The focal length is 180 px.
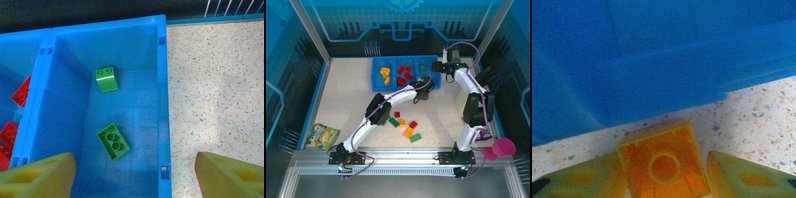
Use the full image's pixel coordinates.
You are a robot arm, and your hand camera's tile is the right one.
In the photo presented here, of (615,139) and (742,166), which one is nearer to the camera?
(742,166)

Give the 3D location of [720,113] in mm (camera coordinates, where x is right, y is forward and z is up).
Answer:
(31, 99, -8)

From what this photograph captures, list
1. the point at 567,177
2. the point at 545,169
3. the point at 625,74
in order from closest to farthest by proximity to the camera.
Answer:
the point at 625,74 < the point at 567,177 < the point at 545,169

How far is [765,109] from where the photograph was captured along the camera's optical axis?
10.0cm

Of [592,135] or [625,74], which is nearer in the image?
[625,74]

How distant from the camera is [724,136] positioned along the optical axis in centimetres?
9.9

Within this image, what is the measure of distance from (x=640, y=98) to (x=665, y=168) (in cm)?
5.3

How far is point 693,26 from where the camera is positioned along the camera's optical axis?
0.309 feet

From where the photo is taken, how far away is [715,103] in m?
0.098

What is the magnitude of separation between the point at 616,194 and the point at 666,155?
1.04 inches

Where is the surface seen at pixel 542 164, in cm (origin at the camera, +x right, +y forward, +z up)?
(-6.2, 9.2, -3.3)

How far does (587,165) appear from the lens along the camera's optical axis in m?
0.074

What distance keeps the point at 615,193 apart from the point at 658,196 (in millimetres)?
19

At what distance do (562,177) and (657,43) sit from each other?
0.071m

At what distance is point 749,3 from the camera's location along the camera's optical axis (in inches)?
3.80

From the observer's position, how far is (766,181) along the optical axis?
0.066 metres

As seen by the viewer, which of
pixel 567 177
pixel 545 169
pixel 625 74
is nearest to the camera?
pixel 625 74

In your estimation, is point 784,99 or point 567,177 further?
point 784,99

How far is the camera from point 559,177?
6.5cm

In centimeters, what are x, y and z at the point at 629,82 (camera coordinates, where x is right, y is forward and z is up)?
(-0.8, 4.0, 0.4)

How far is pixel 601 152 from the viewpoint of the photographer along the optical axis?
0.094 metres

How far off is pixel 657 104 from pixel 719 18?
77mm

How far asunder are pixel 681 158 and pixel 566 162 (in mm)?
59
